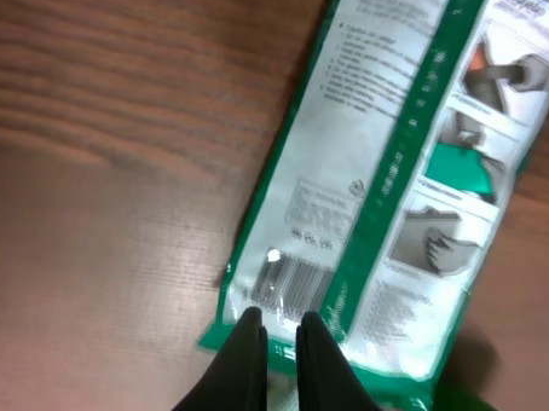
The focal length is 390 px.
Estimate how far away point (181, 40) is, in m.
0.202
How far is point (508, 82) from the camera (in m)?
0.205
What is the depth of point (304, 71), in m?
0.210
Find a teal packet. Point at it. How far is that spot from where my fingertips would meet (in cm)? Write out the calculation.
Where the fingertips would meet: pixel (281, 333), depth ≈ 9.5 cm
Teal packet: pixel (443, 52), depth ≈ 19.5 cm
Ahead = object depth − fingertip depth = 19.5 − 9.5 = 10.0 cm
Right of the fingertips ≈ 8.0 cm
Down from the fingertips ≈ -10.4 cm
Distance = √(ahead² + right² + down²) = √(10.0² + 8.0² + (-10.4)²) = 16.5 cm
